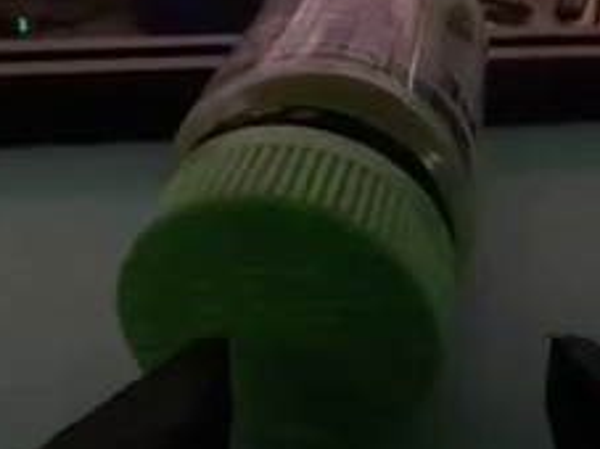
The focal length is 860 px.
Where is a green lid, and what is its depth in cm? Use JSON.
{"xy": [292, 257], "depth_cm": 11.0}
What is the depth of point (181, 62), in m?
0.22
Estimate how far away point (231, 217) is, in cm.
10.9
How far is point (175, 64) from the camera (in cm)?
21.4
